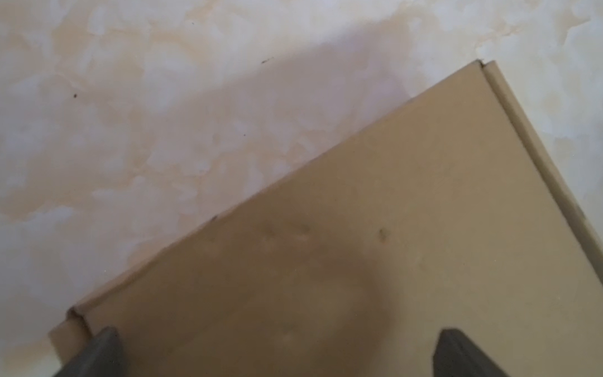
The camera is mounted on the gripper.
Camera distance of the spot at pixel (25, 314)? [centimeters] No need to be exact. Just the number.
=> 14
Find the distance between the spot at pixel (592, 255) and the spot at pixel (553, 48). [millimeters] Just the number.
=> 118
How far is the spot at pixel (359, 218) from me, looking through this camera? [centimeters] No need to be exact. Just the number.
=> 12
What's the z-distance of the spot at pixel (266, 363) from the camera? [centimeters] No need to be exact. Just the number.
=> 11
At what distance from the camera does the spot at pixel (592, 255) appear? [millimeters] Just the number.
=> 137
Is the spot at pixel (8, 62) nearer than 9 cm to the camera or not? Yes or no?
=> No.
